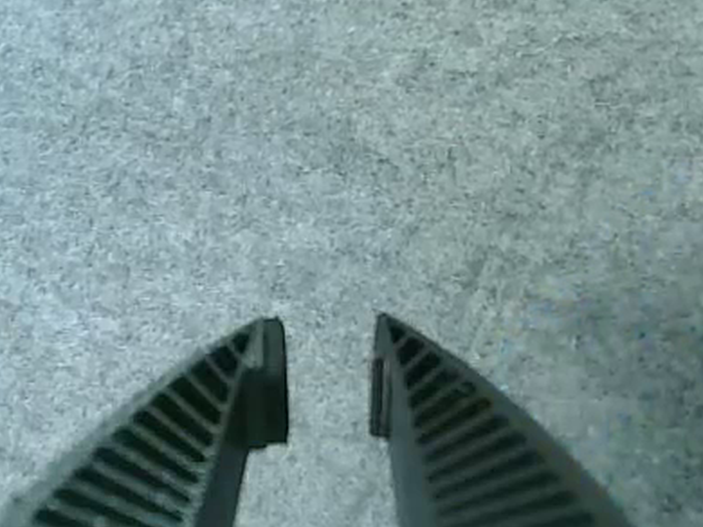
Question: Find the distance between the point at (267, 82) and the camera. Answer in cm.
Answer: 33 centimeters

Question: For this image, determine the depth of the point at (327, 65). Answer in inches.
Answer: 13 inches

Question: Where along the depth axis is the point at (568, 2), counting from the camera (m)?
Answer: 0.32 meters

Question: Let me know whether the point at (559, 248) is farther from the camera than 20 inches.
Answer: no

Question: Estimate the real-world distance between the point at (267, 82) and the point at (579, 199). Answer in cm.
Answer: 13 centimeters

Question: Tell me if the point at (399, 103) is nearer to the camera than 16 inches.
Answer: yes

